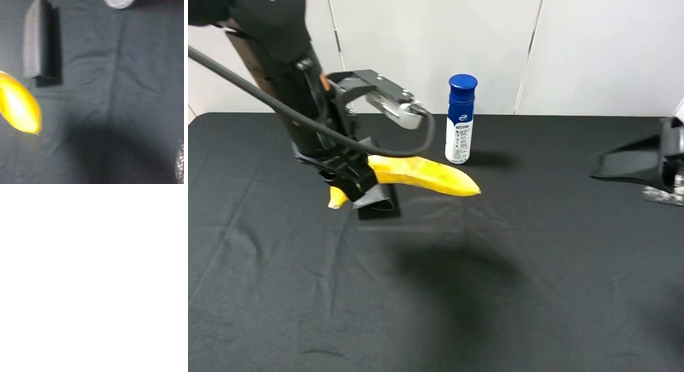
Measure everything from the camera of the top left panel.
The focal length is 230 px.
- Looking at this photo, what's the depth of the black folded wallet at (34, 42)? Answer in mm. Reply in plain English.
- It's about 449 mm away.
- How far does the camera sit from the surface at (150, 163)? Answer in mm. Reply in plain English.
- The surface at (150, 163) sits about 320 mm away.
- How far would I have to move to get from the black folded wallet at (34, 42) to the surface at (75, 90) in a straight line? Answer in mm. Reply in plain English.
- 128 mm or so.
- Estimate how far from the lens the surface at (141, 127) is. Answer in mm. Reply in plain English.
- It's roughly 338 mm from the lens.
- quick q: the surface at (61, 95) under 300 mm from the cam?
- no
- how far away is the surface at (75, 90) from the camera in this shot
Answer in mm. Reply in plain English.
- I'd say 413 mm.
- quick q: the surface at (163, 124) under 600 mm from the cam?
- yes
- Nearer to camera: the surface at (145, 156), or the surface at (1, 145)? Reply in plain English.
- the surface at (145, 156)
